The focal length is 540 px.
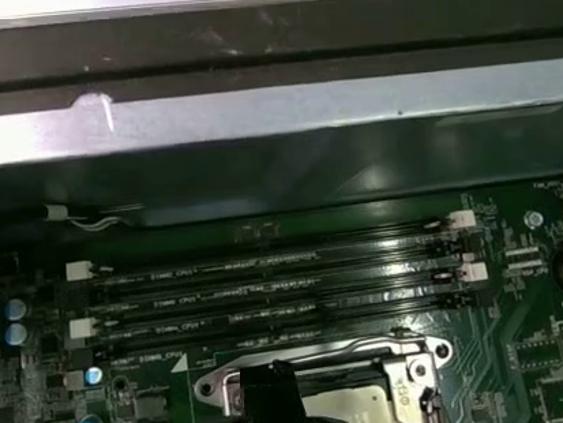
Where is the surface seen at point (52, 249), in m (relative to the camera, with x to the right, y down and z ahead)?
(-0.090, 0.015, 0.207)

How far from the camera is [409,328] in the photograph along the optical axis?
0.729 feet

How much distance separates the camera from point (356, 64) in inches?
2.98

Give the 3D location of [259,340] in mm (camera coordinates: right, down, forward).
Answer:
(-9, 50, 213)

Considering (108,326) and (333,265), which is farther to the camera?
(333,265)

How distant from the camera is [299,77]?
2.92 inches

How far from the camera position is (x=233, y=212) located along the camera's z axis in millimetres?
209

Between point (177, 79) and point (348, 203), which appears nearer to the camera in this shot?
point (177, 79)

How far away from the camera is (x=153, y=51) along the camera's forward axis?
0.070 meters

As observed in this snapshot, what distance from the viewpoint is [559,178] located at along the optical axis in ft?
0.792

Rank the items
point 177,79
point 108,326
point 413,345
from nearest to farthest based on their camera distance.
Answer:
point 177,79, point 108,326, point 413,345

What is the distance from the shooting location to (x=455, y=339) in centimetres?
22.7

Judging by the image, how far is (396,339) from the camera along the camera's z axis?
0.720 feet

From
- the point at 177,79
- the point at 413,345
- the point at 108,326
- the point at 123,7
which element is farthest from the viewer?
the point at 123,7

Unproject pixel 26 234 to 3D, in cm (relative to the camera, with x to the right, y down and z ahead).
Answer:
(-8.9, 0.8, 18.3)

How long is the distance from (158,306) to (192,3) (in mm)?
145

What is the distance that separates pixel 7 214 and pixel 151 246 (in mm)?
66

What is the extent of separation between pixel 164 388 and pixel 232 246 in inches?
2.34

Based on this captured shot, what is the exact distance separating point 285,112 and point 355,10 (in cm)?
1.8

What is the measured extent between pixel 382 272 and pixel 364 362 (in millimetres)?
36

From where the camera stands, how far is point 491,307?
0.759 feet

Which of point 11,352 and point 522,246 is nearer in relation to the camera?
point 11,352

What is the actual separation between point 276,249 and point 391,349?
0.059m
